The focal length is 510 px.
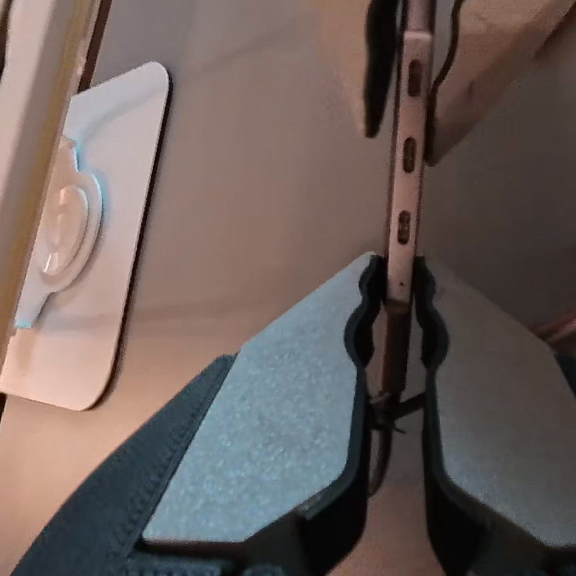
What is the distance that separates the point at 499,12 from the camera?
0.101 m

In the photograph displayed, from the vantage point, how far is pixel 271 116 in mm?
274

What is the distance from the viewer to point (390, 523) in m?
0.173

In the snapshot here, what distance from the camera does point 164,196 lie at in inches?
12.95

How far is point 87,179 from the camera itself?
0.383 meters

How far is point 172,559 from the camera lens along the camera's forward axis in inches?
2.61

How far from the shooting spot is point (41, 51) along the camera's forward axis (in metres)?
0.245

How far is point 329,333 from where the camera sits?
3.97 inches

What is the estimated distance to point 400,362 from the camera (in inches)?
5.09

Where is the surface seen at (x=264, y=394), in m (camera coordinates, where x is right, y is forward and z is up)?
(-0.003, 0.089, -0.019)
